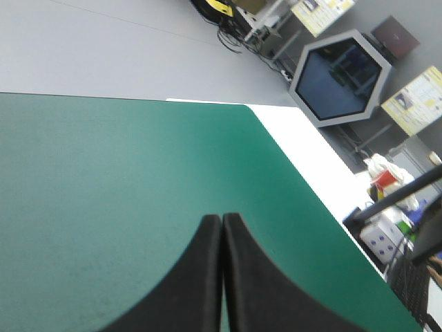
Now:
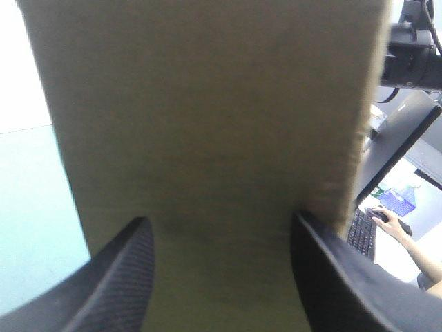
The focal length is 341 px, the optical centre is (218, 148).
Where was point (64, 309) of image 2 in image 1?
on the gripper
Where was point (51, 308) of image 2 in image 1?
on the gripper
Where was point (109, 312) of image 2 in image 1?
on the gripper
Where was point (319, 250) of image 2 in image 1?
on the gripper
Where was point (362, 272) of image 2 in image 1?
on the gripper
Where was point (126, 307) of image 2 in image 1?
on the gripper
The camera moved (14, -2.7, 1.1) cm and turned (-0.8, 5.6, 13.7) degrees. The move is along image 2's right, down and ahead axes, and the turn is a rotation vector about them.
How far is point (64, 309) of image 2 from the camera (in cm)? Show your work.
In image 1: it moves with the camera, so can't triangulate
Estimated depth ≈ 6.7 cm
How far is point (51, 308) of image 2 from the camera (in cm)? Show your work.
In image 1: it moves with the camera, so can't triangulate
Estimated depth ≈ 6.8 cm
